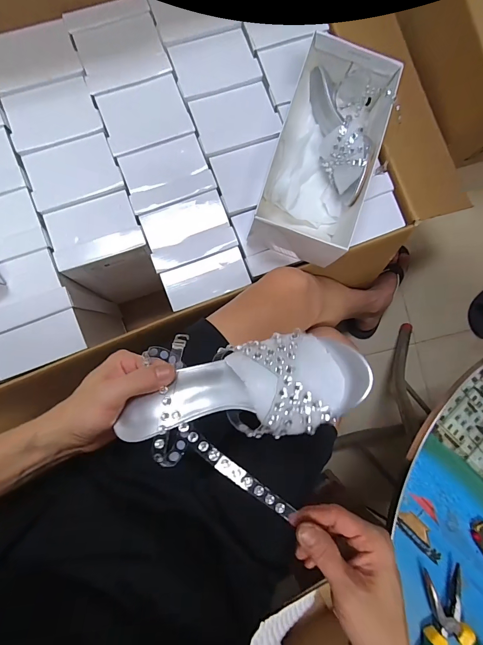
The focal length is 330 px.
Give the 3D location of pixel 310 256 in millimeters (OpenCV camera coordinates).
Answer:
(112, -107, 537)

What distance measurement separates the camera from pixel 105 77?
1.798ft

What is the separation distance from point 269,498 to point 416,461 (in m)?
0.181

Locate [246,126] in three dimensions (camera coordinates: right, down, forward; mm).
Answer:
(9, -329, 556)

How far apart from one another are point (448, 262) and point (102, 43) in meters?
0.914

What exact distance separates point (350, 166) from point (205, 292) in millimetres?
288

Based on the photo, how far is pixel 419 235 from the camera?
2.970 feet

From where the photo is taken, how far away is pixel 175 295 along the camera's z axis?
53.5 centimetres

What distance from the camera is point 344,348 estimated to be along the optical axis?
283 millimetres

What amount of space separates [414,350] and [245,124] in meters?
0.676

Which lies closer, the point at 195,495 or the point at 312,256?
the point at 195,495

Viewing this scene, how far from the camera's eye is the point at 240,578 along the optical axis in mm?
374

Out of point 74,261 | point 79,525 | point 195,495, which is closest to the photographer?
point 79,525

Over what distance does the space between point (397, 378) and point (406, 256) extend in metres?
0.322

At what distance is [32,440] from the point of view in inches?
11.17

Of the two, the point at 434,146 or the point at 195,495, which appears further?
the point at 434,146

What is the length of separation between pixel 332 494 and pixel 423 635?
43.4 centimetres

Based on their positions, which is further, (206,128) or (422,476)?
(206,128)

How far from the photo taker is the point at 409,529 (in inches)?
13.83

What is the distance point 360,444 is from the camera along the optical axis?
773 mm

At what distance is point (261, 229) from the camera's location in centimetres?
54.3

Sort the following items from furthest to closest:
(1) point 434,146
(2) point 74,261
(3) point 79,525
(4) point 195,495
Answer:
1. (1) point 434,146
2. (2) point 74,261
3. (4) point 195,495
4. (3) point 79,525

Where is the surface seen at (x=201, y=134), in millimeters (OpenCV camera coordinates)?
(-66, -313, 551)
